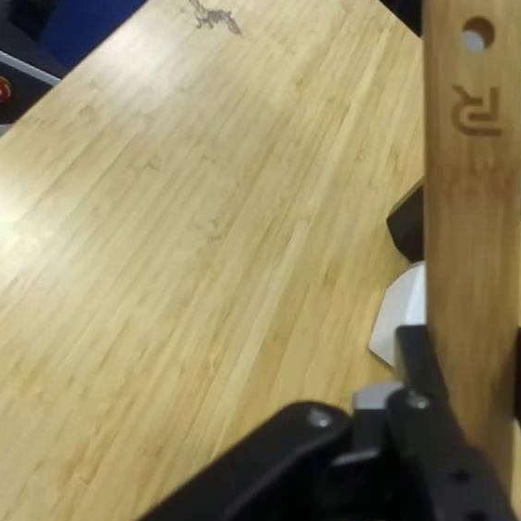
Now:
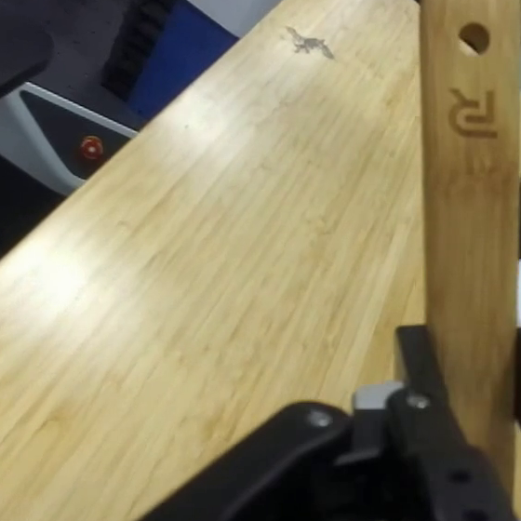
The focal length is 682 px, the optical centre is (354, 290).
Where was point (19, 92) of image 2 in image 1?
out of view
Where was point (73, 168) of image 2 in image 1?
out of view
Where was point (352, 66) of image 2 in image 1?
[259, 43]
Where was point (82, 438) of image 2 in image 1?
out of view
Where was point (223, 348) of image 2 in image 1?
[91, 377]
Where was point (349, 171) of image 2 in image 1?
[247, 166]
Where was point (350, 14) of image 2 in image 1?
out of view
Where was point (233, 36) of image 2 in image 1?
out of view
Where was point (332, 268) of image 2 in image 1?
[221, 277]
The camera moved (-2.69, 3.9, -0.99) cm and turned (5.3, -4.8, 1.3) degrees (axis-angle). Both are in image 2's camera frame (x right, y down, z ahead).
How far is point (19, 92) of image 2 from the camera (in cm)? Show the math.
In image 1: out of view, so can't triangulate
Depth by eye ≈ 103.7 cm
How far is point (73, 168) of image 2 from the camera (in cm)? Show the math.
In image 1: out of view, so can't triangulate
Depth by eye ≈ 112.4 cm
